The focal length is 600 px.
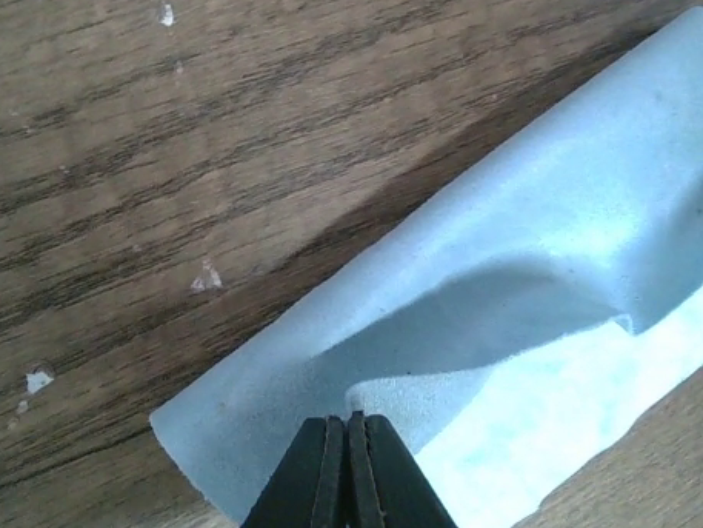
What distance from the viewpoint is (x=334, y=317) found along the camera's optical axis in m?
0.111

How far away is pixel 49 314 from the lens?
10.4cm

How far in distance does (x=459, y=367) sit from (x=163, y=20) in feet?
0.274

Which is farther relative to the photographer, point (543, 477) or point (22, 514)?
point (543, 477)

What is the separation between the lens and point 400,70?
4.62 inches

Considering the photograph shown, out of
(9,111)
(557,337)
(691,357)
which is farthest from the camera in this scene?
(691,357)

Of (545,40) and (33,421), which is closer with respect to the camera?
(33,421)

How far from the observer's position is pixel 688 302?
139 mm

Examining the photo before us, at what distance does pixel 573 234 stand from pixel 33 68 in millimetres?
106

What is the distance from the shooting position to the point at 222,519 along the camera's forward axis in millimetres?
117

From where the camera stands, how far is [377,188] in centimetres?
11.9

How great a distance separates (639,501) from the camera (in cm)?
14.6

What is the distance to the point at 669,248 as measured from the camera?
128mm

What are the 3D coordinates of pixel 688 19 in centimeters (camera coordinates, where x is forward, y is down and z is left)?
(12.5, -5.2, -7.1)

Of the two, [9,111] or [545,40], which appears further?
[545,40]

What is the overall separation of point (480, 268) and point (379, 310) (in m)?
0.023

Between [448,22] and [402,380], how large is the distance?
0.234 feet

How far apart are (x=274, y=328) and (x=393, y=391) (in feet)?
0.083

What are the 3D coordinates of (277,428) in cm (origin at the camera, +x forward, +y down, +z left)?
(11.0, 3.0, 1.3)

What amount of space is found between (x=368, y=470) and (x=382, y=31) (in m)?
0.081

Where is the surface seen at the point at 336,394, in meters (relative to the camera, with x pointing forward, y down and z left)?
(0.112, 0.024, 0.003)

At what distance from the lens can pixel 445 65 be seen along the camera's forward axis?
4.72 inches

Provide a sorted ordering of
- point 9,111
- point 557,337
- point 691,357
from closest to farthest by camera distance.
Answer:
point 9,111
point 557,337
point 691,357
